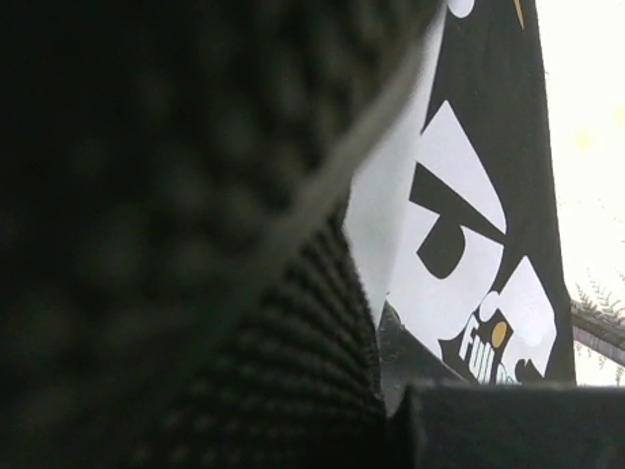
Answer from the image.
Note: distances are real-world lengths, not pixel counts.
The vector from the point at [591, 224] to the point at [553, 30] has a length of seventeen centimetres.
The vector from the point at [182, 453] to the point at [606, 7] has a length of forty-six centimetres.
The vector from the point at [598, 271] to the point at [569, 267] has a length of three centimetres.
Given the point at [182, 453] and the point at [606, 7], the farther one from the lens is the point at [606, 7].
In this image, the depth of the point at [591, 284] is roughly forty-four centimetres.
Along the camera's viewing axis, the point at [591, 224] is forty-three centimetres out.
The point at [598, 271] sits forty-three centimetres from the camera.
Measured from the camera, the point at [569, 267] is forty-six centimetres away.
